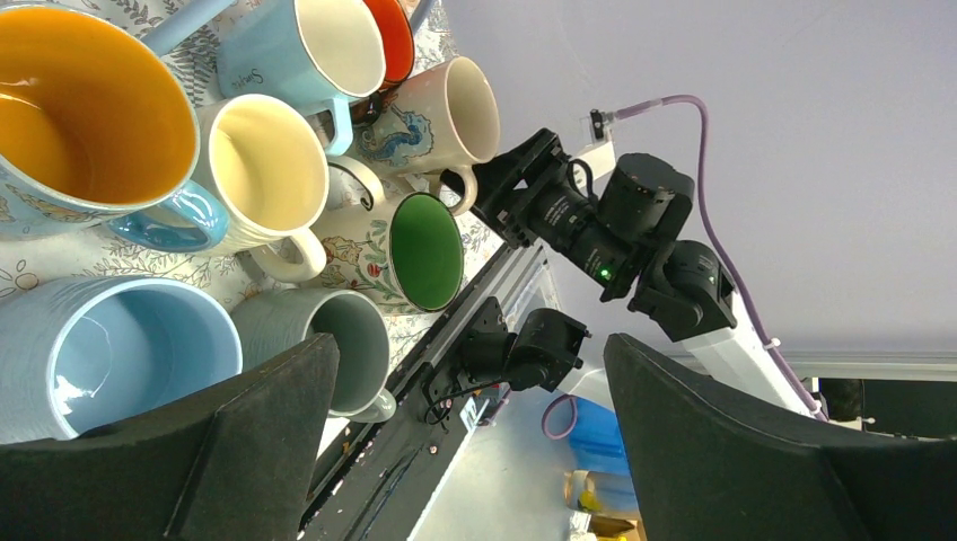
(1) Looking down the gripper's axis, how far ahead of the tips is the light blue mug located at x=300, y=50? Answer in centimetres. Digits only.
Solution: 22.5
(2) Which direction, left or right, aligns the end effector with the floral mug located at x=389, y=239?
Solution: left
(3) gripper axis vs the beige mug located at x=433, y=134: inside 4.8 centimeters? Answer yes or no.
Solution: No
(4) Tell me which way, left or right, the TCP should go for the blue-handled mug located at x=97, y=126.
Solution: left
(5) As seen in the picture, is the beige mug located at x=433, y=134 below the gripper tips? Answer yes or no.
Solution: No
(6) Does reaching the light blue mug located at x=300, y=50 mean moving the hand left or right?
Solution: left
